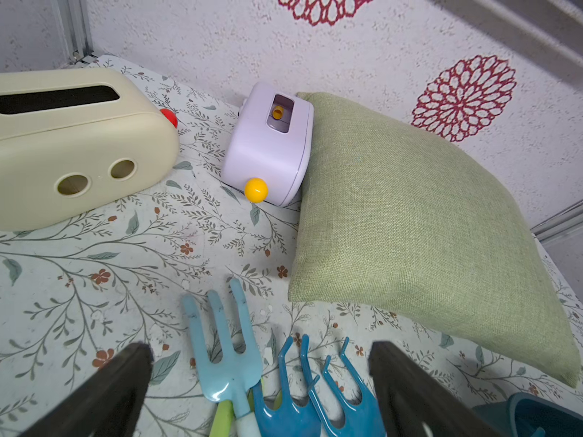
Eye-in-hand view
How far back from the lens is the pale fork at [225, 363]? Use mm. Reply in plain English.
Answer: The depth of the pale fork at [225, 363] is 221 mm.
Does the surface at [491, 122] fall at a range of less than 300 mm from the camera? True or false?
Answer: False
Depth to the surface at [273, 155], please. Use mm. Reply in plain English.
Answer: The camera is separated from the surface at [273, 155] by 301 mm.
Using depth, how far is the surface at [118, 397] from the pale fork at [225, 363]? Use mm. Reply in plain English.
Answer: The direct distance between the surface at [118, 397] and the pale fork at [225, 363] works out to 170 mm.
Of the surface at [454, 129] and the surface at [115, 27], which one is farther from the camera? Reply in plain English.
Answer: Comparing the surface at [454, 129] and the surface at [115, 27], the more distant object is the surface at [454, 129].
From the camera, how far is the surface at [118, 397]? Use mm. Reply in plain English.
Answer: Looking through the camera, the surface at [118, 397] is about 69 mm away.
